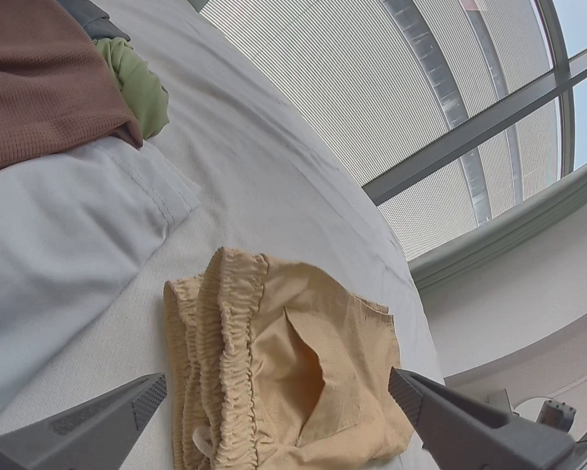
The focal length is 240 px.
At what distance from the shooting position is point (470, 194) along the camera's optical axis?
1444 millimetres

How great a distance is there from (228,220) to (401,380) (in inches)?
8.56

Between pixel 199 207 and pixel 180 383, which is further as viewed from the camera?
pixel 199 207

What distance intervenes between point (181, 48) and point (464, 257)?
2.089 meters

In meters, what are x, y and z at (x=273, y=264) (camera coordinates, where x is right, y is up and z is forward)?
(-0.013, -0.019, 0.152)

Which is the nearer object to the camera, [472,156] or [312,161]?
[312,161]

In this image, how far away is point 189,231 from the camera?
0.204 metres

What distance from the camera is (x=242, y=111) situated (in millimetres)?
437

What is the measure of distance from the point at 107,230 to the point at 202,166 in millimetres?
163

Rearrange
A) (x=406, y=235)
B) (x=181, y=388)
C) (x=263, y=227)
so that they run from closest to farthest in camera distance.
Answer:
(x=181, y=388) < (x=263, y=227) < (x=406, y=235)

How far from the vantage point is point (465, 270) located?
1.781 m

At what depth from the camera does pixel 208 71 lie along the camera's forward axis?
1.360 ft

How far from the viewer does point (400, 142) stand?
1324mm

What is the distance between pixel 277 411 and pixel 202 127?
1.106 ft

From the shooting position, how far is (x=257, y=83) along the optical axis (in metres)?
0.693

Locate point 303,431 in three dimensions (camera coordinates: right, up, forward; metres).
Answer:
(0.010, -0.142, 0.140)

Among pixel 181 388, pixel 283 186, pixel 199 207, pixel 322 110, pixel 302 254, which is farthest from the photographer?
pixel 322 110

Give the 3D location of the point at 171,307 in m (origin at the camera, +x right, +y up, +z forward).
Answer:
(-0.083, -0.049, 0.145)

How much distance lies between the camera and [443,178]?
1.373 metres

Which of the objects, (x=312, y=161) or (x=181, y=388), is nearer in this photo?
(x=181, y=388)

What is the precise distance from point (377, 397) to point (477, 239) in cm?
175.8

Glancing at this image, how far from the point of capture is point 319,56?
0.979 metres

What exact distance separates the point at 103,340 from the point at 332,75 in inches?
50.81
